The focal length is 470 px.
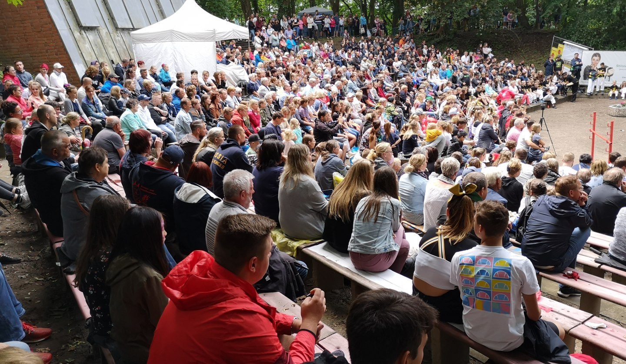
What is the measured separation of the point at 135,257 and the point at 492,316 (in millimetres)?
2064

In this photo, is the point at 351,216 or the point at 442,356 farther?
the point at 351,216

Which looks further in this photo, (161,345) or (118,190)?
(118,190)

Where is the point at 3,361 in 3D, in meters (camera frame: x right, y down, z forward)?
(-1.00, 0.58, 1.53)

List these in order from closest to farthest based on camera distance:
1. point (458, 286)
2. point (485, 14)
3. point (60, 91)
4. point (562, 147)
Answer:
point (458, 286)
point (60, 91)
point (562, 147)
point (485, 14)

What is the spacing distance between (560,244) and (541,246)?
0.16 meters

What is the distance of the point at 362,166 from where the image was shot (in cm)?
414

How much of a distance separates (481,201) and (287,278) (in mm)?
1466

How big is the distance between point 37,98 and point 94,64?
3516mm

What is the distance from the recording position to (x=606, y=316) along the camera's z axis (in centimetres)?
454

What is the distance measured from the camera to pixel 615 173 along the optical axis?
5.70 metres

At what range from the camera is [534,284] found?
2.66m

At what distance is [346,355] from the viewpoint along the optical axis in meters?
2.78

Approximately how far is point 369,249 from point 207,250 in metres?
1.29

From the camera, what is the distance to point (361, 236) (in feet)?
12.4

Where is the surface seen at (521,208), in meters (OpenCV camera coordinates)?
(2.62, 0.33, 5.95)

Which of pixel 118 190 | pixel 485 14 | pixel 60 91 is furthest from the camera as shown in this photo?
pixel 485 14

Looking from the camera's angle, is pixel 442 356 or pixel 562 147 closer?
pixel 442 356

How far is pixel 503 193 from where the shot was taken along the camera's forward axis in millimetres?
6375

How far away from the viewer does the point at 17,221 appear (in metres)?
6.00

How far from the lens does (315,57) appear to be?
76.3 feet

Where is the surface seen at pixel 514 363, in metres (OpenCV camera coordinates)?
(1.18, 1.07, 2.77)

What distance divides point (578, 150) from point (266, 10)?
35.0 meters
